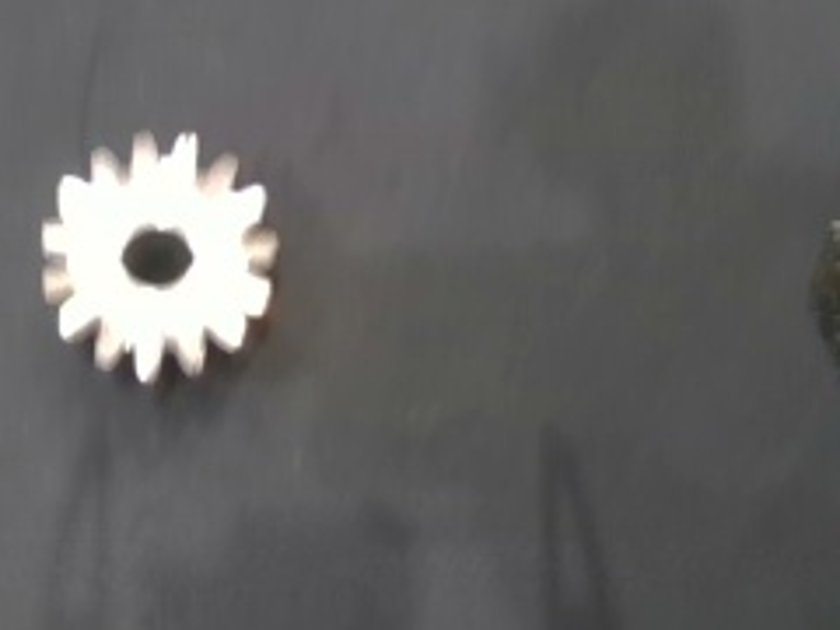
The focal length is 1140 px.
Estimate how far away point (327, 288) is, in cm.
26.7
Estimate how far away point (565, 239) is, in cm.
26.7
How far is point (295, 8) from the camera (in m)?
0.279
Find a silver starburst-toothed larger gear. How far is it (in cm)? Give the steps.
Position in the image: (155, 239)
Opposite edges: (50, 259), (274, 259)
Size in the image = 274 - 50 = 224 px
True size ≈ 4.9 cm
Depth = focal length × true size / size in the image = 1140 × 4.9 / 224 = 24.9 cm
